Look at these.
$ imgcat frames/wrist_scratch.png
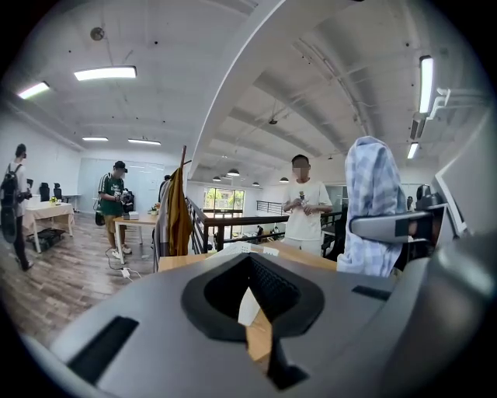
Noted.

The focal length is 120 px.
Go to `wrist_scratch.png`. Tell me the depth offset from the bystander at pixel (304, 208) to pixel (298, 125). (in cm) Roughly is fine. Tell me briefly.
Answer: Close to 216 centimeters.
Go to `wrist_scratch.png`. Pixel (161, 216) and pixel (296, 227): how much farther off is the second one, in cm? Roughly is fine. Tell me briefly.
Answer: Something like 26 centimeters.
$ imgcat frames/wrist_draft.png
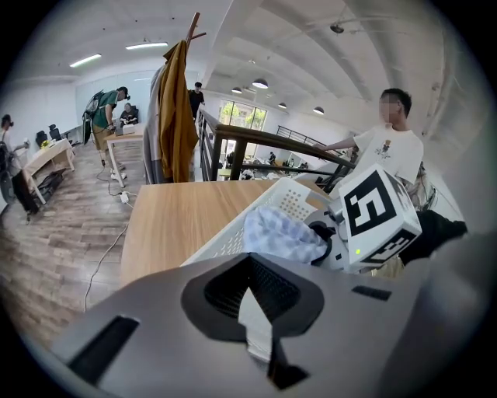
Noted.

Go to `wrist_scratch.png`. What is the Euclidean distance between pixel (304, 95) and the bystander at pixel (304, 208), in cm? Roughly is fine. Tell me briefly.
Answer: I'd say 249 centimeters.
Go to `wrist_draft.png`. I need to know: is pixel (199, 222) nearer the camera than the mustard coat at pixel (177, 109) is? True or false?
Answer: true
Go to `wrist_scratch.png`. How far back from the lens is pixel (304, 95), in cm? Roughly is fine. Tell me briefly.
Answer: I'd estimate 188 centimeters.
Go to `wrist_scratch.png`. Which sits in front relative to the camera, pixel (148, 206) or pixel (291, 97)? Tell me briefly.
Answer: I'd say pixel (291, 97).
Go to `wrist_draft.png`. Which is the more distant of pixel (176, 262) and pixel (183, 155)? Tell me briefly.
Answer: Farther: pixel (183, 155)
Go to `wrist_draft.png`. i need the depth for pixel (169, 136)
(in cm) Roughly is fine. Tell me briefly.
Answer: About 50 centimeters.
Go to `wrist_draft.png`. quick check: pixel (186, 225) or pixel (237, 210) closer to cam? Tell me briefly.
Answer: Pixel (186, 225), I think.
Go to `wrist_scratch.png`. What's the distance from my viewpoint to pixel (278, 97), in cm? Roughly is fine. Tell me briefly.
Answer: Roughly 203 centimeters from the viewpoint.
